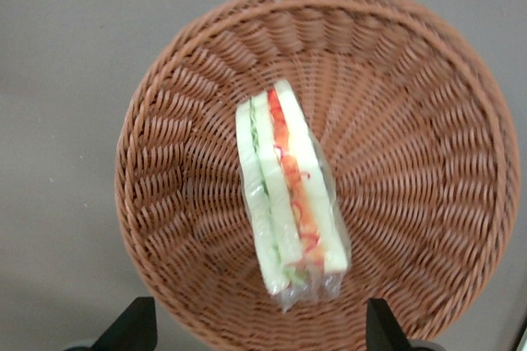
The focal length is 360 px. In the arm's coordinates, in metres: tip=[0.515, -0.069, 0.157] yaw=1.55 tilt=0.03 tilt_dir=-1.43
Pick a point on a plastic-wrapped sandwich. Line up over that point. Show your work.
Plastic-wrapped sandwich: pixel (301, 239)
Going straight down, the gripper lands at: (268, 280)
Offset right in the image ≈ 0.018 m
Offset up in the image ≈ 0.019 m
Image right, in the arm's axes = (cos(yaw), sin(yaw)) = (cos(1.55), sin(1.55)) = (0.021, 1.000)
Image up, in the arm's axes = (-sin(yaw), cos(yaw)) = (-1.000, 0.021)
Move = offset right × image right + offset up × image up = 0.018 × (0.021, 1.000) + 0.019 × (-1.000, 0.021) = (-0.019, 0.018) m
Target = tip + move = (0.515, -0.069) + (-0.019, 0.018) = (0.496, -0.051) m
Distance to move = √((-0.019)² + 0.018²) = 0.026 m
Lined up before the move (within 0.02 m)? 0.026 ≥ 0.02, so no
